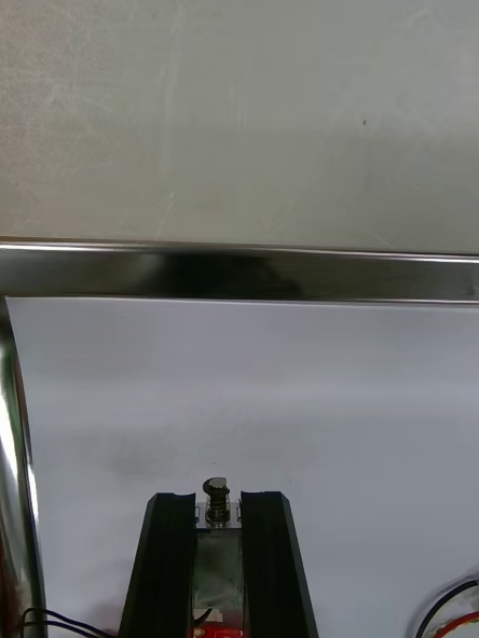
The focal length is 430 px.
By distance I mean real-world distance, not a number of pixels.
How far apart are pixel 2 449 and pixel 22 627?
74mm

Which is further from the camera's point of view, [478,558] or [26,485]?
[478,558]

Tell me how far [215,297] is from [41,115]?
6.6 cm

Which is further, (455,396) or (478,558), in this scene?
(478,558)

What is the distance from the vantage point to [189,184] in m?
0.113

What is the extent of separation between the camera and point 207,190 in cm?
11.4

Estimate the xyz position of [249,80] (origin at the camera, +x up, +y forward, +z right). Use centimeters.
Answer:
(6.1, 10.6, 0.3)

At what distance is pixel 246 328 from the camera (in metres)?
0.127

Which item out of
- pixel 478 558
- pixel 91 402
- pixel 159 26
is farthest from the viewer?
pixel 478 558

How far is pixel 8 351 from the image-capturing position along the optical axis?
117 mm

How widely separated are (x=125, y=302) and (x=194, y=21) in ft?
0.243

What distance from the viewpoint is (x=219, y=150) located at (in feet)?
0.364

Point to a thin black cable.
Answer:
(63, 624)

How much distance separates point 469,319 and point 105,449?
123mm

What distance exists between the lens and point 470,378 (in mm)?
142

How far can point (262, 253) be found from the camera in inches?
3.59

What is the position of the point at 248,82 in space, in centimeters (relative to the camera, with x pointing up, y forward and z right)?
(6.1, 10.6, 0.2)

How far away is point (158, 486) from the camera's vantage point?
0.143 metres
